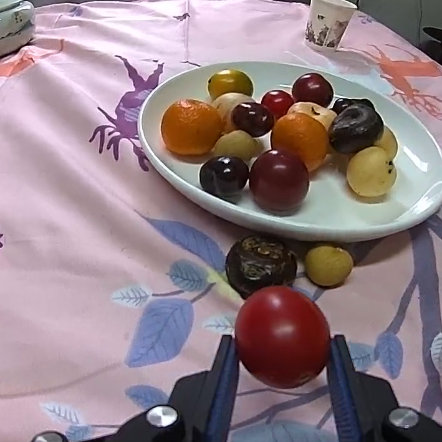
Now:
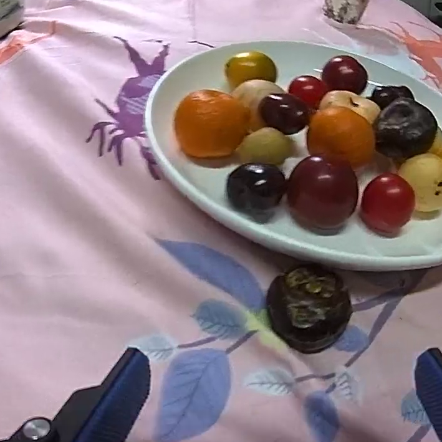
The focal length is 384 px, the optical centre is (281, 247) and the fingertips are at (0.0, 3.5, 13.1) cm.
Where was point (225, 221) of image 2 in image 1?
[198, 201]
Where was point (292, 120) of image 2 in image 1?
[258, 124]
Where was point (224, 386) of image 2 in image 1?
[187, 326]
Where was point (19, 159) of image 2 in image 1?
[30, 153]
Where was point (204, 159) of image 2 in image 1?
[185, 156]
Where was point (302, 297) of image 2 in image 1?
[253, 256]
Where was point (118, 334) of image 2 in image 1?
[105, 286]
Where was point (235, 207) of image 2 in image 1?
[207, 192]
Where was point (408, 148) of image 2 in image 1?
[356, 143]
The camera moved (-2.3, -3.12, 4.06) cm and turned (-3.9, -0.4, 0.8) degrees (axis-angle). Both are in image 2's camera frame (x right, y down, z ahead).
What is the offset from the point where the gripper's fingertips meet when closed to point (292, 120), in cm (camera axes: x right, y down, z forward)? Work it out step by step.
Same point in image 1: (258, 124)
Lens distortion: small
With the camera's turn undone = (258, 124) rotated by (3.9, 0.4, -0.8) degrees = (258, 95)
Parallax in x = 258 − 292 = -34 px
Pixels from centre = 258 − 281 = -23 px
Depth = (focal length × move right − pixels from centre × move ahead) / parallax = (384 × (-2.3) − (-23) × 4.06) / (-34) = (-883.2 − (-93.38)) / (-34) = -789.82 / (-34) = 23.2 cm
Right of the camera ≈ 0.7 cm
Down from the camera ≈ -8.0 cm
From the fingertips = (right, down, depth) − fingertips = (0.7, -8.0, 23.2) − (0.0, 3.5, 13.1) = (0.7, -11.5, 10.1) cm
Would the fingertips close on that exact spot? no
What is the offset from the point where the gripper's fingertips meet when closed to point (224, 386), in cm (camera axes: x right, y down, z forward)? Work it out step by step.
Same point in image 1: (187, 326)
Lens distortion: small
With the camera's turn undone = (187, 326) rotated by (3.9, 0.4, -0.8) degrees = (192, 300)
Parallax in y = 300 − 386 = -86 px
Pixels from centre = 300 − 247 = 53 px
Depth = (focal length × move down − pixels from centre × move ahead) / parallax = (384 × (-3.12) − 53 × 4.06) / (-86) = (-1198.08 − 215.18) / (-86) = -1413.26 / (-86) = 16.4 cm
Right of the camera ≈ -2.6 cm
Down from the camera ≈ 6.3 cm
From the fingertips = (right, down, depth) − fingertips = (-2.6, 6.3, 16.4) − (0.0, 3.5, 13.1) = (-2.6, 2.8, 3.3) cm
Would the fingertips close on that exact spot? no
